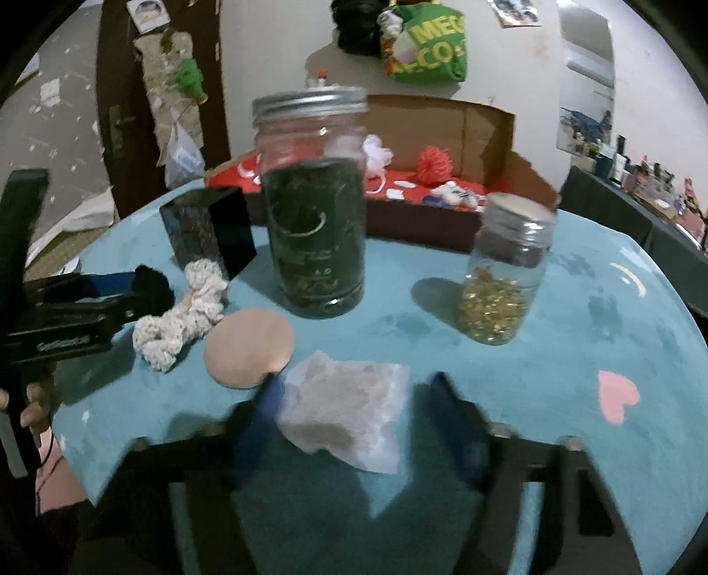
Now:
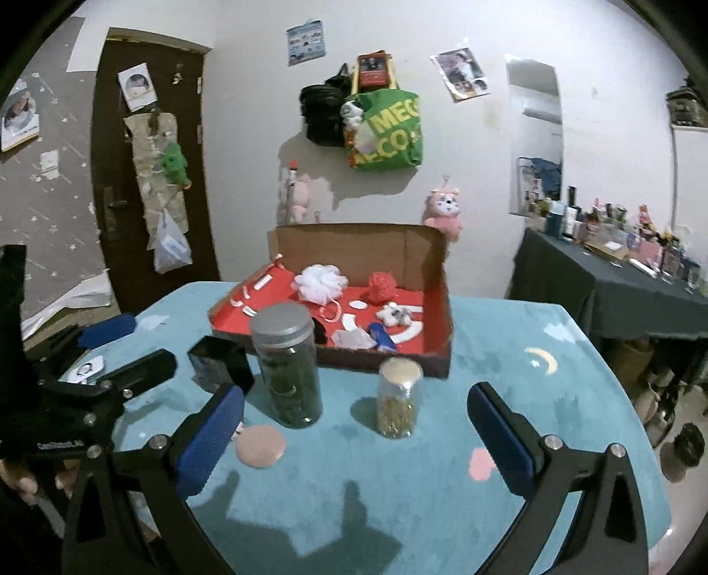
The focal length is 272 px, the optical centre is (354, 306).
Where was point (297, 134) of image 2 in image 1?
[327, 45]
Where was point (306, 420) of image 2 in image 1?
[336, 302]
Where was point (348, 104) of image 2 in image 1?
[386, 13]
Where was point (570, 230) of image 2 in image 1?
[618, 177]
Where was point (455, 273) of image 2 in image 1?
hidden
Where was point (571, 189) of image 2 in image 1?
[621, 138]
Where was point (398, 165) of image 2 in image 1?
[440, 78]
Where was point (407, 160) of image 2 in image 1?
[450, 73]
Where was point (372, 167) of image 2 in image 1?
[410, 78]
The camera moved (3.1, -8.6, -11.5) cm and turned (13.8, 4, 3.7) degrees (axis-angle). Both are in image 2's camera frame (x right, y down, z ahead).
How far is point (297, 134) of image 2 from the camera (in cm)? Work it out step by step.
Same point in image 1: (327, 45)
Lens distortion: too large to triangulate
Depth ≈ 117.9 cm
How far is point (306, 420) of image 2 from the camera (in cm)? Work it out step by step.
Same point in image 1: (336, 302)
Lens distortion: too large to triangulate
Depth ≈ 26.9 cm
